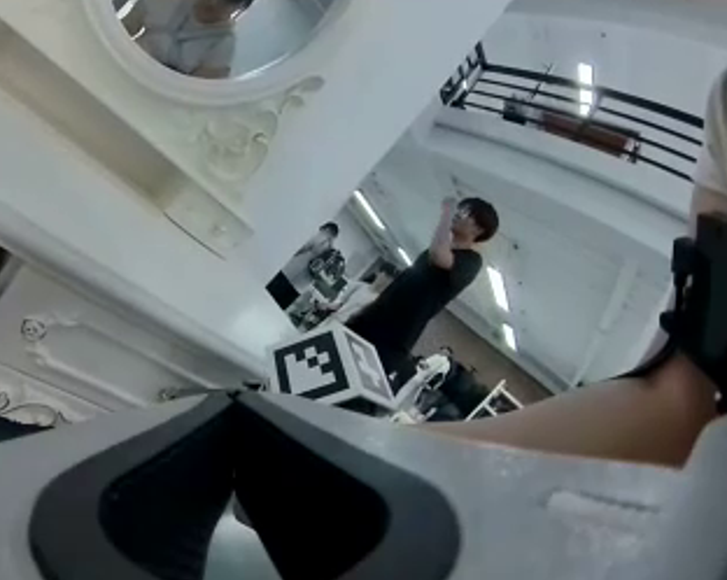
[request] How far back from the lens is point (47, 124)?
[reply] 33.6 cm
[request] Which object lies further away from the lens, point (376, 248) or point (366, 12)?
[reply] point (376, 248)
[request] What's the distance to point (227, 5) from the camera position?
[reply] 49.7 cm
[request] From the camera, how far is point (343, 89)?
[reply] 73.1 cm
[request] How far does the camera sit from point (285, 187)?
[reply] 78.4 cm
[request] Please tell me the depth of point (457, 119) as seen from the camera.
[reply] 323.0 cm
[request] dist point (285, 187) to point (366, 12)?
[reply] 44.6 cm
